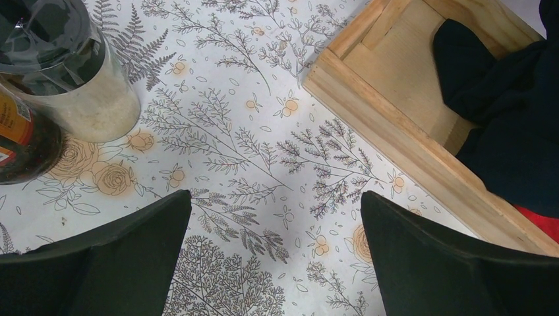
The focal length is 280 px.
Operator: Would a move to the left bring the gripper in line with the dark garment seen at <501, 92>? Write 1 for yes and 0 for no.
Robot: 0
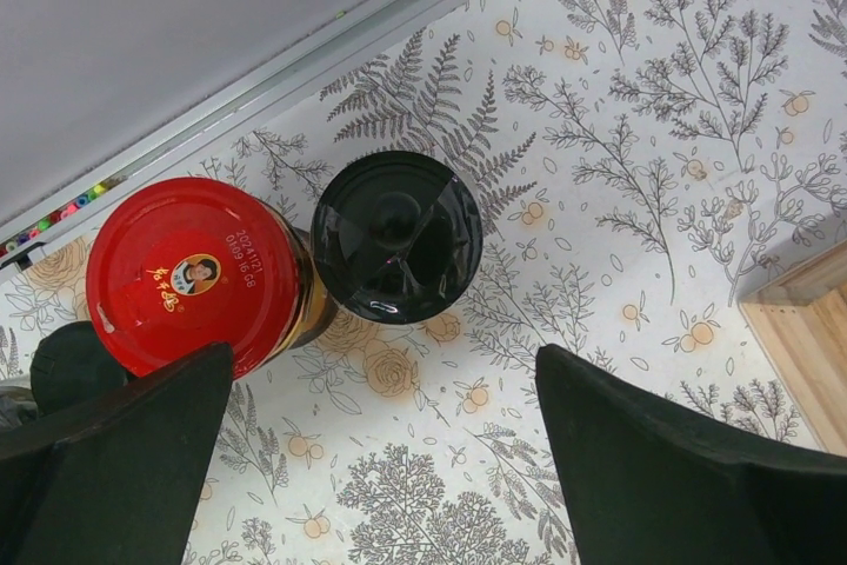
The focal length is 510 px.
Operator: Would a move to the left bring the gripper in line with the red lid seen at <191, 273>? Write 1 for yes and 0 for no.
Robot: 1
